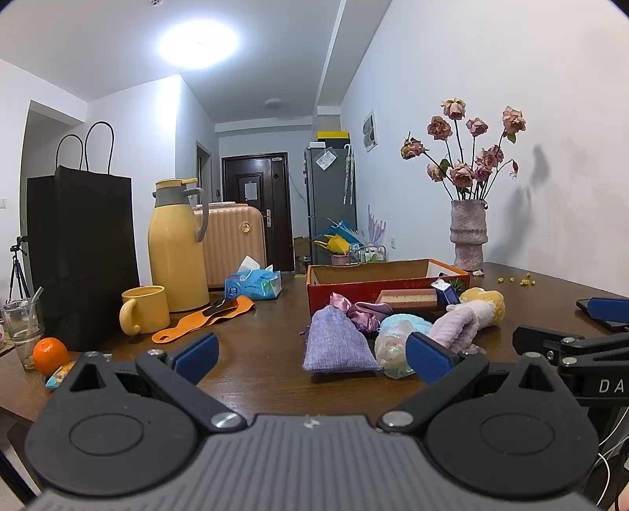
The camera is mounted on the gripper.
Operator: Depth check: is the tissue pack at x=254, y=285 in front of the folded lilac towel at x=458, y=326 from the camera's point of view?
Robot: no
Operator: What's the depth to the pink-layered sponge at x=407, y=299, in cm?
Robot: 47 centimetres
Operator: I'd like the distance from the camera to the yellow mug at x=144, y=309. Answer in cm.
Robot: 48 centimetres
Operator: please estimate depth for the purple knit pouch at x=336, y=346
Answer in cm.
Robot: 35 centimetres
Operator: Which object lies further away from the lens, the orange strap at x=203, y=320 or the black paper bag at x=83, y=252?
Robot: the orange strap
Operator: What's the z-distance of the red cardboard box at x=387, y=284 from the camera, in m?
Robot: 0.53 metres
